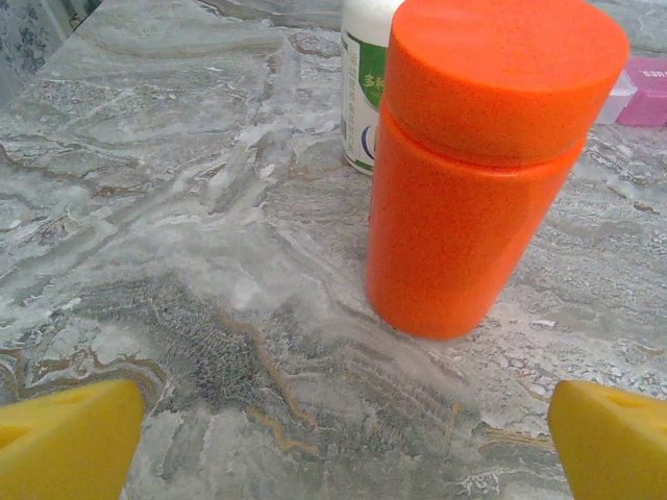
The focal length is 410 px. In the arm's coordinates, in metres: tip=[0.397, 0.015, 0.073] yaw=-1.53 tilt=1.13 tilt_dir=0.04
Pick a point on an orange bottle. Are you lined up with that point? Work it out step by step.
Orange bottle: pixel (498, 83)
Where the gripper would land if lowered straight down: (343, 460)
Gap right in the image ~ 0.030 m
Gap up in the image ~ 0.041 m
Image right, in the arm's axes = (cos(yaw), sin(yaw)) = (cos(-1.53), sin(-1.53)) = (0.041, -0.999)
Image up, in the arm's axes = (-sin(yaw), cos(yaw)) = (0.999, 0.041)
Move = gap right * image right + gap up * image up = 0.030 * (0.041, -0.999) + 0.041 * (0.999, 0.041) = (0.042, -0.028) m
Goal = tip + move = (0.397, 0.015) + (0.042, -0.028) = (0.439, -0.013) m
Distance to move = sqrt(0.042**2 + (-0.028)**2) = 0.050 m
Lined up (within 0.02 m)? 0.050 >= 0.02, so no
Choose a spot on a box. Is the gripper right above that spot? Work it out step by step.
Box: pixel (644, 109)
Where the gripper would land if lowered straight down: (343, 460)
Gap right in the image ~ 0.173 m
Gap up in the image ~ 0.179 m
Image right, in the arm's axes = (cos(yaw), sin(yaw)) = (cos(-1.53), sin(-1.53)) = (0.041, -0.999)
Image up, in the arm's axes = (-sin(yaw), cos(yaw)) = (0.999, 0.041)
Move = gap right * image right + gap up * image up = 0.173 * (0.041, -0.999) + 0.179 * (0.999, 0.041) = (0.186, -0.165) m
Goal = tip + move = (0.397, 0.015) + (0.186, -0.165) = (0.583, -0.150) m
Distance to move = sqrt(0.186**2 + (-0.165)**2) = 0.249 m
Lined up (within 0.02 m)? 0.249 >= 0.02, so no
